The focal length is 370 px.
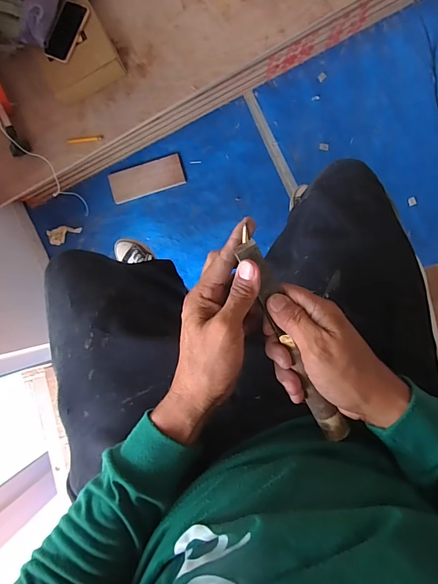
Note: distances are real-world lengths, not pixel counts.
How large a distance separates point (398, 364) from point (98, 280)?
395 mm

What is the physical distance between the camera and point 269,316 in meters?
0.35

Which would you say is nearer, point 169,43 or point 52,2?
point 52,2

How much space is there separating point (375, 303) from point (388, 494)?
200mm

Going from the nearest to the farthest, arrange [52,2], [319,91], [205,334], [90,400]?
[205,334] < [90,400] < [52,2] < [319,91]

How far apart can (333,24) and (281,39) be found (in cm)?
24.0

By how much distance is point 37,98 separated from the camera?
3.502 feet

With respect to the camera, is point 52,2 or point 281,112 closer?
point 52,2

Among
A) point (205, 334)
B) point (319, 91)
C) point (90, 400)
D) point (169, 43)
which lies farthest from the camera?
point (319, 91)

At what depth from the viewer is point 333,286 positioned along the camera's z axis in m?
0.45

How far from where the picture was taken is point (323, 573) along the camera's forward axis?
9.53 inches

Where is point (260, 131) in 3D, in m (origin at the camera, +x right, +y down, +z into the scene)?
(0.141, -0.543, 1.229)

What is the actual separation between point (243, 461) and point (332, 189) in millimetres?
350

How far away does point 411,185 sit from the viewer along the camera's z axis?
1171 millimetres

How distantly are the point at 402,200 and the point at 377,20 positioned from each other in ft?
1.95

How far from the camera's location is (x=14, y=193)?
45.23 inches

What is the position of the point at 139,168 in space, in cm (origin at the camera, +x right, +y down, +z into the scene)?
(-27.2, -42.3, 125.9)

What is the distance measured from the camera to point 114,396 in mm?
455

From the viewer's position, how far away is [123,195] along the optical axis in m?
1.28

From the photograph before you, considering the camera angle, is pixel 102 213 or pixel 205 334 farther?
pixel 102 213

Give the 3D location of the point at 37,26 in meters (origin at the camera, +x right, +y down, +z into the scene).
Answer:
(-0.461, -0.674, 0.930)

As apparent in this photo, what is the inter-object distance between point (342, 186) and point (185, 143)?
89.7 centimetres

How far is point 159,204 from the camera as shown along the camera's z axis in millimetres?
1275
